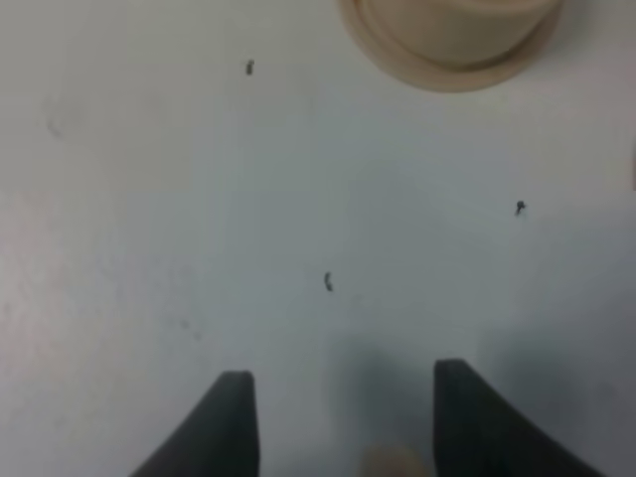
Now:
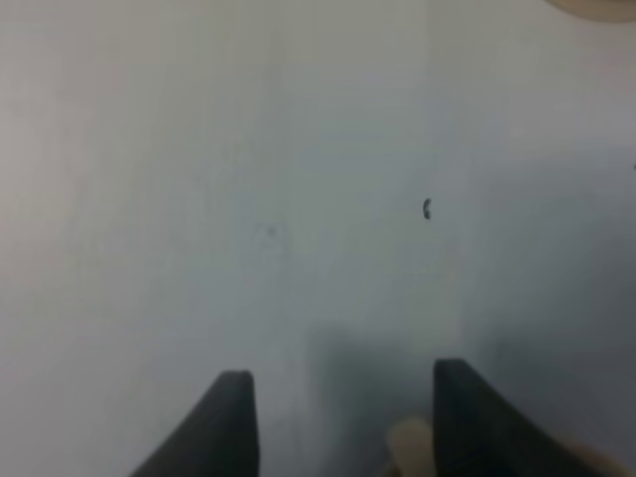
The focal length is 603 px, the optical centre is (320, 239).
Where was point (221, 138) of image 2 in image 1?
[141, 262]
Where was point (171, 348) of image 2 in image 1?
[115, 465]
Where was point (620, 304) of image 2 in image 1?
[537, 359]
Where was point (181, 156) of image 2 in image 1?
[107, 283]
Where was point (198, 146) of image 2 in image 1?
[121, 272]
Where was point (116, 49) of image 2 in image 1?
[42, 200]
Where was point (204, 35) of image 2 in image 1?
[117, 176]
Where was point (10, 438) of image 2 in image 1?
out of view
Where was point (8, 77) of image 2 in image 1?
out of view
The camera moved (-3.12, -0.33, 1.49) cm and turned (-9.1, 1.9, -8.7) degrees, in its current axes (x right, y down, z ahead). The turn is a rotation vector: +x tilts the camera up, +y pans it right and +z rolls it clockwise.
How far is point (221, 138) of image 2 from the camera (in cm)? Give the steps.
Same point in image 1: (141, 262)
Lens distortion: small
With the camera's turn undone = (141, 262) rotated by (9.1, -1.9, 8.7) degrees = (123, 136)
Shift in x = 123 - 221 = -98 px
Pixels from centre = 123 - 320 = -197 px
Depth = (focal length · move right - pixels from centre · move ahead) / shift = (603 · (-3.12) - (-197) · 1.49) / (-98) = (-1881.36 - (-293.53)) / (-98) = -1587.83 / (-98) = 16.2 cm
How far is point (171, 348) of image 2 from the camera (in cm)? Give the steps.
Same point in image 1: (115, 465)
Lens distortion: small
With the camera's turn undone = (115, 465) rotated by (9.1, -1.9, 8.7) degrees = (77, 330)
Shift in x = 77 - 171 = -94 px
Pixels from centre = 77 - 320 = -243 px
Depth = (focal length · move right - pixels from centre · move ahead) / shift = (603 · (-3.12) - (-243) · 1.49) / (-94) = (-1881.36 - (-362.07)) / (-94) = -1519.29 / (-94) = 16.2 cm
